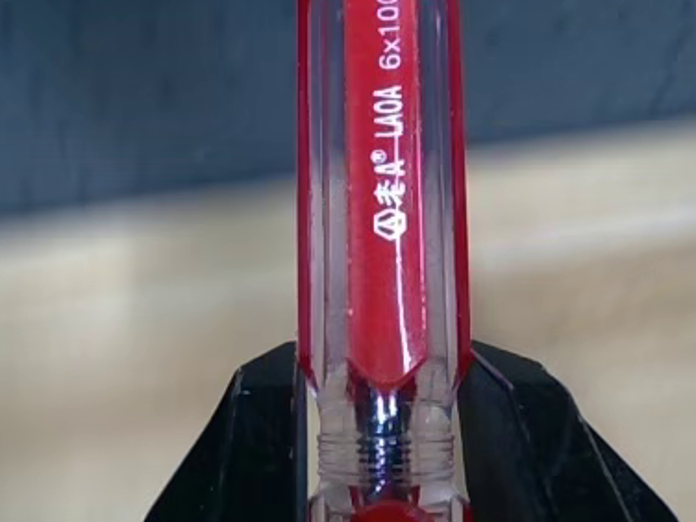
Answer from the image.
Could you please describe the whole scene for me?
A transparent handle with red sections and white printing stands upright in the middle of the view, between two dark gripper fingers at the bottom. Behind it, the background is blurred, with a dark bluish-grey area at the top and a light tan surface below.

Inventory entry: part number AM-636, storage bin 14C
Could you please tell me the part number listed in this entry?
AM-636

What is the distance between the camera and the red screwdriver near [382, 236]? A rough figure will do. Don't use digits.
ninety-one millimetres

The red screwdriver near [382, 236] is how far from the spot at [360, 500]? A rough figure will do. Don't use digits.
thirty-three millimetres

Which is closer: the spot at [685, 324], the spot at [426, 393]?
the spot at [426, 393]

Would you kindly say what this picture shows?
It shows a close-up of a red and clear plastic tool handle with white lettering, held between two black gripper fingers.

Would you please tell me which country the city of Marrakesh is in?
Marrakesh is in Morocco.

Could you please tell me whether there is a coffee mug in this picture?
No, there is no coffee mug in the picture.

